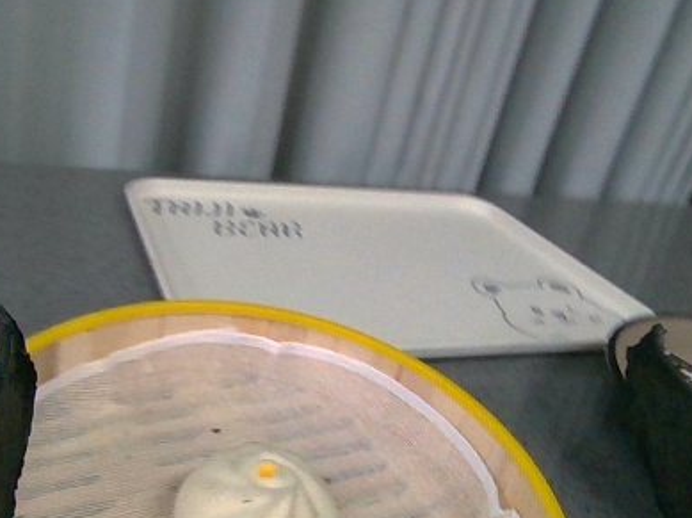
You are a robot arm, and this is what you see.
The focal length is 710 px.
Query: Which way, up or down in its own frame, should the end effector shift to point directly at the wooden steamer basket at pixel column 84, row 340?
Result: Move the gripper down.
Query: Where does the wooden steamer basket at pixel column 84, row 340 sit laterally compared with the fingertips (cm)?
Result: 8.4 cm to the left or so.
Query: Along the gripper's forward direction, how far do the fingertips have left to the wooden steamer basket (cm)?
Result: Looks like 16.3 cm.
